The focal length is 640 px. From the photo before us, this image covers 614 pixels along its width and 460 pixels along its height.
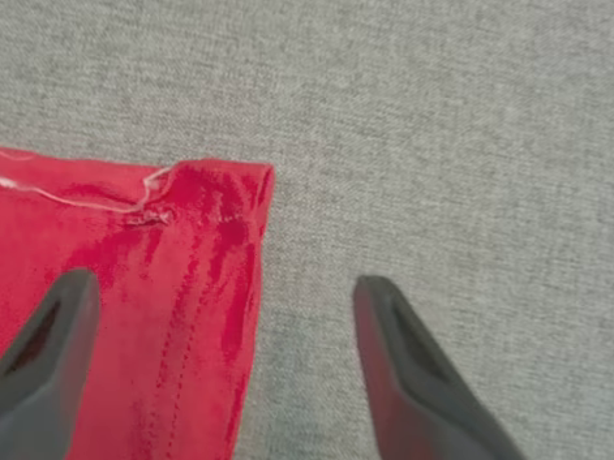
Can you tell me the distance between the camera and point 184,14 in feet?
0.546

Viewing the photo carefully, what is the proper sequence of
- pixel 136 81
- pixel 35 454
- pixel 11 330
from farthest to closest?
pixel 136 81 → pixel 11 330 → pixel 35 454

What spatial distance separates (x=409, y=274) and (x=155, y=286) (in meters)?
0.065

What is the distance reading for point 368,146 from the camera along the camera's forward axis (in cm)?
17.3

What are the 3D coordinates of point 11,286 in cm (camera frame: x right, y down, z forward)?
(-7.0, 1.3, 14.2)

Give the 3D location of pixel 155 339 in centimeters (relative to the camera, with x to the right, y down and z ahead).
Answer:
(-3.6, 2.7, 15.1)

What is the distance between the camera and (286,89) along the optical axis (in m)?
0.170

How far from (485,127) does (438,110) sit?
14 mm

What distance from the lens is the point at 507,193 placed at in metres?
0.181

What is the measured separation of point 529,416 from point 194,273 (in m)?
0.093

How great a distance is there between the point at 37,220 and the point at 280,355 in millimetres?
68

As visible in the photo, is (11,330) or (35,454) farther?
(11,330)

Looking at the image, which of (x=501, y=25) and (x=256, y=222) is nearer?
(x=256, y=222)

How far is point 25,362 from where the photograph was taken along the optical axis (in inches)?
3.14

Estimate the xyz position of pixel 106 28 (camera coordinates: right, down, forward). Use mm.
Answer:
(-52, -53, 160)

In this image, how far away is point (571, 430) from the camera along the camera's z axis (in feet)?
0.574

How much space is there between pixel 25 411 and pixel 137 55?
0.113 meters

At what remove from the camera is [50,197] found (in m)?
0.148

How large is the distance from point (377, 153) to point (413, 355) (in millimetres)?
91

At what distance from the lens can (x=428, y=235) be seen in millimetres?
173

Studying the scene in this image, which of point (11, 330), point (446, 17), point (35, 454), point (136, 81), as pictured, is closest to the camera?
point (35, 454)

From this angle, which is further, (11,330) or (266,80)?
(266,80)

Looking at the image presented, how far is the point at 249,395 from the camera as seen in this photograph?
0.511 feet
